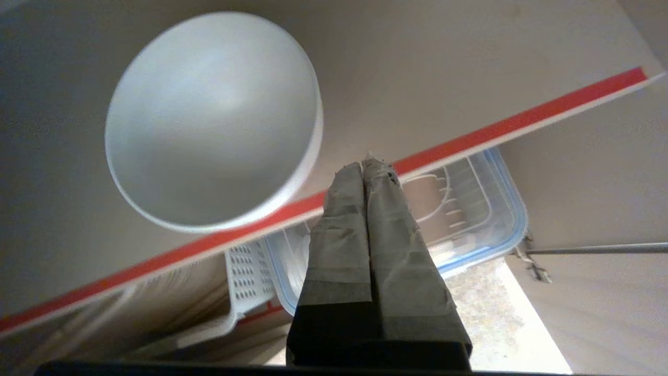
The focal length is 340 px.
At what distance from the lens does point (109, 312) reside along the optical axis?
32.6cm

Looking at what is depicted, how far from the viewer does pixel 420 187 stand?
1.546ft

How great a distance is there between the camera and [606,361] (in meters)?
0.406

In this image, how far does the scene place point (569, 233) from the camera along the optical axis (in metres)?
0.353

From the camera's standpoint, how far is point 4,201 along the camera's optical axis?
0.846 feet

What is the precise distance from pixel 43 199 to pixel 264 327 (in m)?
0.456

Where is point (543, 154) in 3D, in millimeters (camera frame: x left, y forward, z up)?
(-210, 341, 36)

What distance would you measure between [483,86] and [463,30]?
0.042 m

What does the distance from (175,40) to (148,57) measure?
0.061 ft

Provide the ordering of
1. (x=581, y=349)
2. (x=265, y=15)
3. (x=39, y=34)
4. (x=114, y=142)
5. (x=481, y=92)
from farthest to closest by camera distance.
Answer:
(x=581, y=349), (x=39, y=34), (x=265, y=15), (x=481, y=92), (x=114, y=142)

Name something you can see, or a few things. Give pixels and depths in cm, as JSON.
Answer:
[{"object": "perforated white tray", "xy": [246, 271], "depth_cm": 50.9}]

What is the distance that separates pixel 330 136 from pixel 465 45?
0.107 meters

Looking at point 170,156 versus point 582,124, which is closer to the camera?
point 170,156

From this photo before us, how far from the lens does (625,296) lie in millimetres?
302

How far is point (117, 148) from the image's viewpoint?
186 mm

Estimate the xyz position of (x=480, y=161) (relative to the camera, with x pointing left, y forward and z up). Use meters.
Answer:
(-0.171, 0.400, 0.034)

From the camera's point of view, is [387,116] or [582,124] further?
[582,124]

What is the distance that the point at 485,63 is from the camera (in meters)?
0.215
